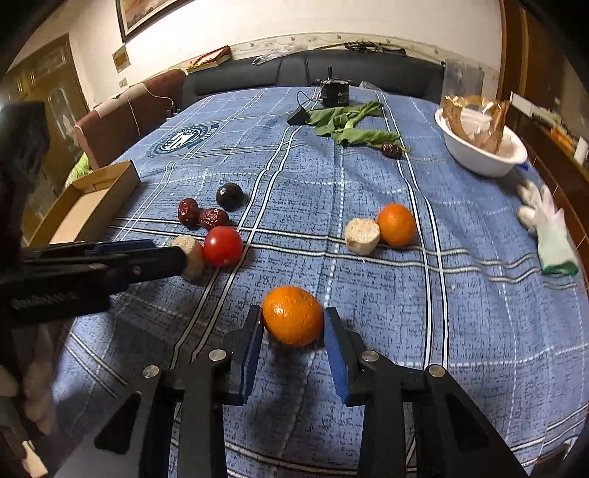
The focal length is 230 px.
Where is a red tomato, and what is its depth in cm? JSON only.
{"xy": [224, 246], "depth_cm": 15.8}
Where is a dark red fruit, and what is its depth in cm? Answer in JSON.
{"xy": [189, 211], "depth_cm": 19.4}
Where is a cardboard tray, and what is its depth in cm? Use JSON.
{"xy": [117, 183], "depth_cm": 22.6}
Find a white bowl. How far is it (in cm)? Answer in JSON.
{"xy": [467, 155], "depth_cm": 19.9}
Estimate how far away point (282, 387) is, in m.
0.112
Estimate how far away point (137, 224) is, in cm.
21.9
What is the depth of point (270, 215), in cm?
19.8
